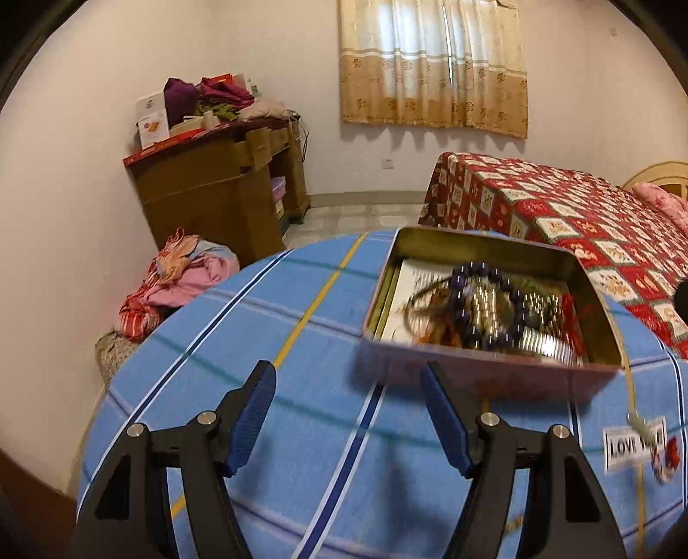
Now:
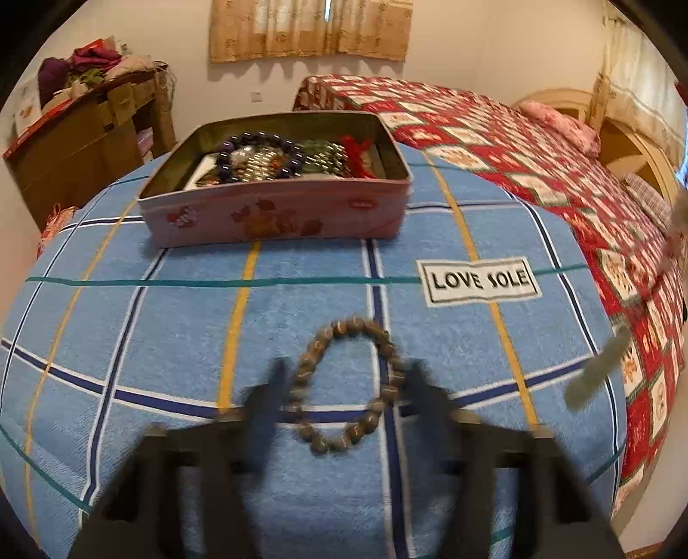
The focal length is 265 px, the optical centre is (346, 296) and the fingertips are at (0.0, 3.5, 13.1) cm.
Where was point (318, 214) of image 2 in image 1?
[550, 388]
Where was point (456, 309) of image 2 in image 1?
[620, 474]
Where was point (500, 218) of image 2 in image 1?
[655, 378]
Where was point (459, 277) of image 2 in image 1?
[625, 443]
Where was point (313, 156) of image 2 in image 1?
[526, 300]
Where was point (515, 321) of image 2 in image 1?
[649, 480]
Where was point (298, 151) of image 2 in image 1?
[520, 299]
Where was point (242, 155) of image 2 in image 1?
[470, 292]
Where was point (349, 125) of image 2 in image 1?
[548, 260]
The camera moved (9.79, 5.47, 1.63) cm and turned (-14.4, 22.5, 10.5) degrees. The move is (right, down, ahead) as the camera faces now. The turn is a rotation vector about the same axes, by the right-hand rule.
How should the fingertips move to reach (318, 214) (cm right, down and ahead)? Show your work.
Same point in image 1: (550, 388)
Lens distortion: too large to triangulate
Depth ≈ 16.4 cm
Right of the camera = (x - centre x) * depth / focal length = (318 - 346) * 16.4 / 265 = -1.7 cm
Down from the camera = (y - centre y) * depth / focal length = (214 - 296) * 16.4 / 265 = -5.1 cm
From the fingertips = (right, down, depth) - fingertips = (-1.7, -5.1, 16.4) - (0.0, 3.5, 13.1) = (-1.7, -8.6, 3.3) cm
Between the fingers? no
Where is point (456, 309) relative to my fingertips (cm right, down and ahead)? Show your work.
Same point in image 1: (620, 474)
Lens distortion: too large to triangulate
Depth ≈ 15.1 cm
Right of the camera ≈ 6.7 cm
Down from the camera ≈ 0.8 cm
From the fingertips = (right, down, depth) - fingertips = (6.7, 0.8, 15.1) - (0.0, 3.5, 13.1) = (6.7, -2.7, 2.0) cm
Between the fingers? no
